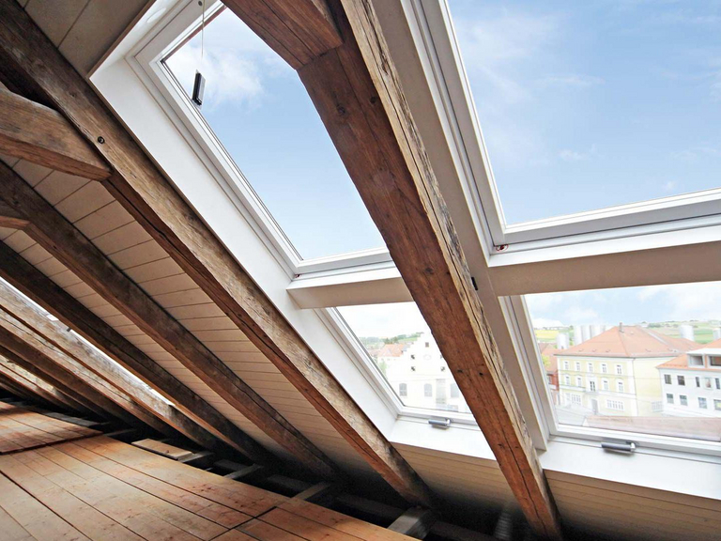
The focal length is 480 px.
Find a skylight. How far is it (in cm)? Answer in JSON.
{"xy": [275, 139], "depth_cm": 211.0}
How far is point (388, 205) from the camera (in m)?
1.434
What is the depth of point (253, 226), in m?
2.238
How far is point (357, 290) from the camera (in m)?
2.127
